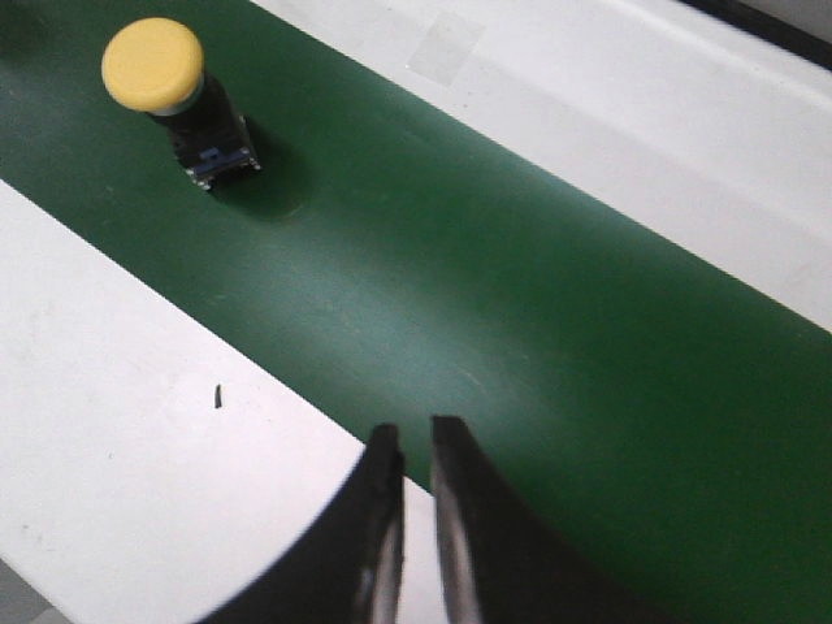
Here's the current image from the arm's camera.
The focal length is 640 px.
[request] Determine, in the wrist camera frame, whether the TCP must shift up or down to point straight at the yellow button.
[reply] Up, toward the yellow button.
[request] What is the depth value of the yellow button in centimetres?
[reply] Maybe 22.7 cm.
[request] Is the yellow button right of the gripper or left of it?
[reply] Left, judging by the image.
